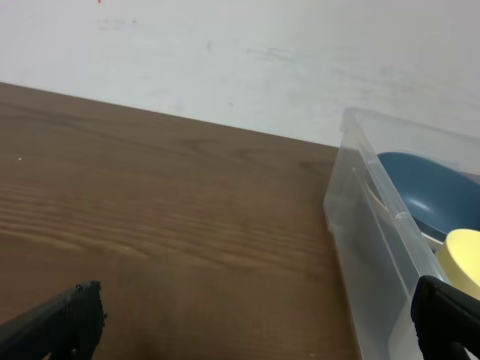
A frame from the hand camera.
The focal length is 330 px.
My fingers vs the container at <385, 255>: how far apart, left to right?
right 0.102 metres
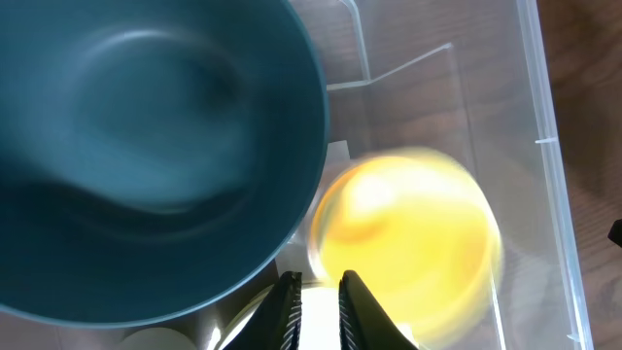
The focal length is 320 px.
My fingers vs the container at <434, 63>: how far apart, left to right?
right 0.101 metres
